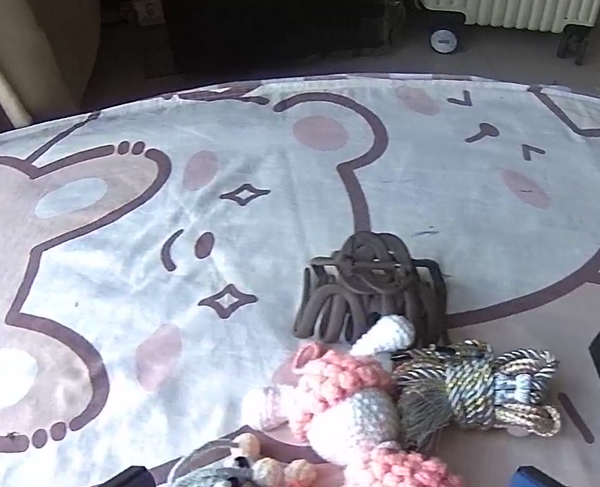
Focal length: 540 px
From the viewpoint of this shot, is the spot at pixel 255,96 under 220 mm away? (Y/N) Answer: N
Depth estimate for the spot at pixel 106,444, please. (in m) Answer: 0.276 m
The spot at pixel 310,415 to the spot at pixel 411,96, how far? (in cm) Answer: 33.8 cm
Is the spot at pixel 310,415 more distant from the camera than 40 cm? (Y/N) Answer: N
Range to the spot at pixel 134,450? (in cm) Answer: 27.3 cm
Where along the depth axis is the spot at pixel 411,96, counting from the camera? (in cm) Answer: 47.8 cm
